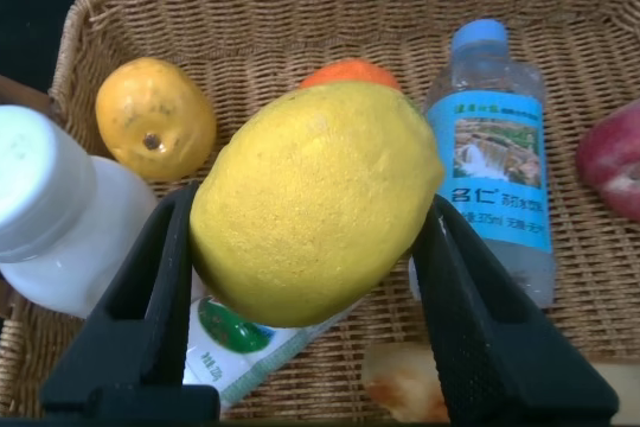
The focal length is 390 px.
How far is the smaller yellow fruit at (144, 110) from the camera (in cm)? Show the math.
Real size ~ 7.2 cm
Opposite edges: (109, 75), (200, 166)
Apparent size = sqrt((200 - 109)**2 + (166 - 75)**2) = 129 px
Depth = focal length * real size / apparent size = 390 * 7.2 / 129 = 21.8 cm
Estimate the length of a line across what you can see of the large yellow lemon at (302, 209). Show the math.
Real size ~ 7.8 cm
Opposite edges: (204, 282), (425, 120)
Apparent size = sqrt((425 - 204)**2 + (282 - 120)**2) = 274 px
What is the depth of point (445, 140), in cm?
19.8
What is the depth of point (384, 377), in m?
0.14
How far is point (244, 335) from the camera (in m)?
0.17
